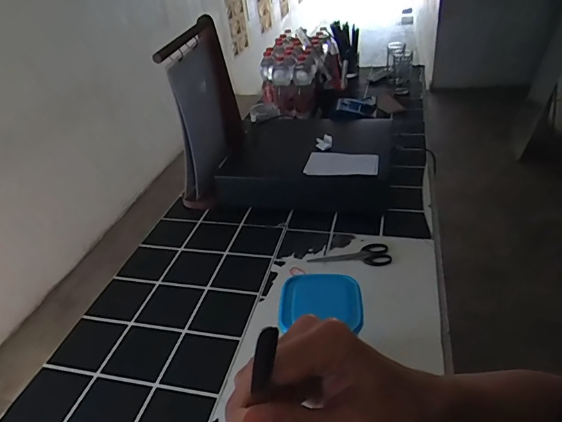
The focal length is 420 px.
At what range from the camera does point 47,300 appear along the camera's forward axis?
2141mm

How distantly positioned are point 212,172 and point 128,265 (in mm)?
269

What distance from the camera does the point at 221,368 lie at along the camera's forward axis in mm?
624

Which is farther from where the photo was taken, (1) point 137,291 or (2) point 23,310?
(2) point 23,310

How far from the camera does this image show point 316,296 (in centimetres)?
52.0

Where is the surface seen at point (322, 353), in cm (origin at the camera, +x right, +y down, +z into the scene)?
(2.2, 7.6, 22.4)

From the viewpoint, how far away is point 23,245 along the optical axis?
210.0 centimetres

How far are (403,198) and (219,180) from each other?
15.84 inches

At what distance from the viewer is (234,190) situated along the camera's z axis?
0.945 m

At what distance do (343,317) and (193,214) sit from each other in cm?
55.2

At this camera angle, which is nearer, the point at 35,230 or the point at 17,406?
the point at 17,406

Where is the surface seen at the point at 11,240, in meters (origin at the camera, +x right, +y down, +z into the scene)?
(-1.316, 0.144, 2.049)

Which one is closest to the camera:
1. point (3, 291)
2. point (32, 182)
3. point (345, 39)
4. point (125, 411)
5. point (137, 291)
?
point (125, 411)

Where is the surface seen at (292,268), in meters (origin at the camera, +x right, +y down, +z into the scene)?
(0.021, 0.106, 0.777)

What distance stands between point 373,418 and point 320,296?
0.968 feet

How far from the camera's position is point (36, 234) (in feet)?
7.088

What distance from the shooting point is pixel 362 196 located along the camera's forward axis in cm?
88.5

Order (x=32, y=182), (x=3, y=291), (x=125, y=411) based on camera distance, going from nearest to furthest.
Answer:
(x=125, y=411) < (x=3, y=291) < (x=32, y=182)

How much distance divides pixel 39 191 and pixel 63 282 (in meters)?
0.496

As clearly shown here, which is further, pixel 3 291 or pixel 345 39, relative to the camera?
pixel 3 291

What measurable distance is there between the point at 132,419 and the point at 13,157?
202.4 centimetres

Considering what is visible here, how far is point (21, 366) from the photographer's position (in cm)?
179.9

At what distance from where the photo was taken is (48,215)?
2230mm
